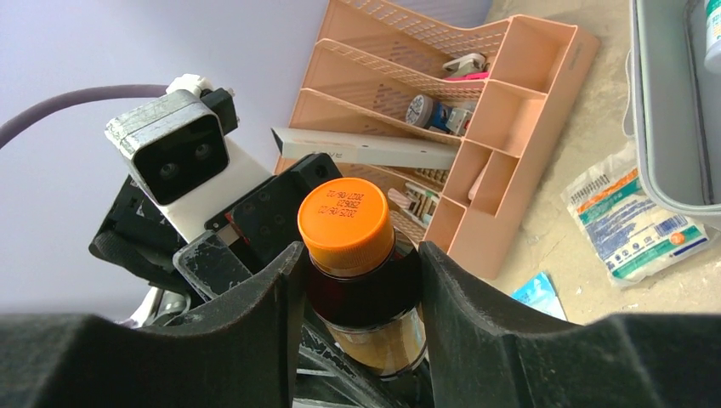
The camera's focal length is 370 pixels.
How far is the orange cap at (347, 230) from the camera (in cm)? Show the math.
Actual size: about 3.3 cm
Endpoints: (331, 180), (362, 273)
Apparent size = sqrt((362 - 331)^2 + (273 - 180)^2) = 98 px
Distance from the camera = focal length * actual size / apparent size = 370 * 3.3 / 98 = 12.5 cm
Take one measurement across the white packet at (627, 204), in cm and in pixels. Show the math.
Actual size: about 12.2 cm
Endpoints: (601, 161), (666, 267)
Apparent size = sqrt((666 - 601)^2 + (267 - 161)^2) = 124 px
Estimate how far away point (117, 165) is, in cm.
60.3
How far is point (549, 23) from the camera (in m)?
0.44
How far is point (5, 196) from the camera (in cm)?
57.1
